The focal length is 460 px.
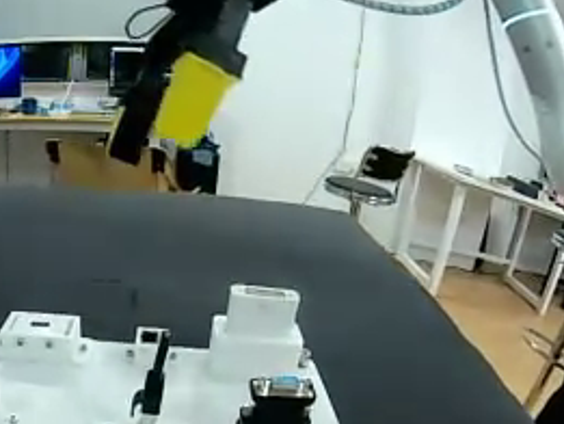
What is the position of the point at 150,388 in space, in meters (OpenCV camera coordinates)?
(-0.064, 0.087, 0.207)

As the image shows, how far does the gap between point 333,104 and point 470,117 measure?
87.7 cm

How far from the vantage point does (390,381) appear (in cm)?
32.9

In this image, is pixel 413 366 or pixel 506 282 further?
pixel 506 282

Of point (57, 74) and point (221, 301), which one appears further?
point (57, 74)

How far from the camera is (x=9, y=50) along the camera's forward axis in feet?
7.932

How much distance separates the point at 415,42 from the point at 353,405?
2.813 metres

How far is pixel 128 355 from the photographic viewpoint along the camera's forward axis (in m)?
0.283

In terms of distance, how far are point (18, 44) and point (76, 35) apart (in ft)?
1.290

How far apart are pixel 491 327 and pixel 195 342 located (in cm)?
246.0

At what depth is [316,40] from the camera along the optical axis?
2766 millimetres

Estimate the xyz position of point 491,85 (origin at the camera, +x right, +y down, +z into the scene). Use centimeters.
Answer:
(139.1, -87.4, 268.6)

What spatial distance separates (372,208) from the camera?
2.910 m

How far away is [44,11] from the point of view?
2624mm

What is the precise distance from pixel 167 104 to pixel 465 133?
285.6 centimetres

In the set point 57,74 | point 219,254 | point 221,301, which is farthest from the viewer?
point 57,74

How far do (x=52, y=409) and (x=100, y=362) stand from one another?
0.185 feet

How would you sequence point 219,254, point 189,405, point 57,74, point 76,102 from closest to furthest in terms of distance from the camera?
point 189,405, point 219,254, point 76,102, point 57,74

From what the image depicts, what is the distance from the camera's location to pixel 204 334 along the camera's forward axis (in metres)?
0.343

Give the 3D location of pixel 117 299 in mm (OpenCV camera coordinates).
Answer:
(-142, 75, 372)

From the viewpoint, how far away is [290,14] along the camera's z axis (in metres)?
2.719

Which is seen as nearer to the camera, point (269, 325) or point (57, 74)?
point (269, 325)

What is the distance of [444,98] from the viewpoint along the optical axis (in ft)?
8.782
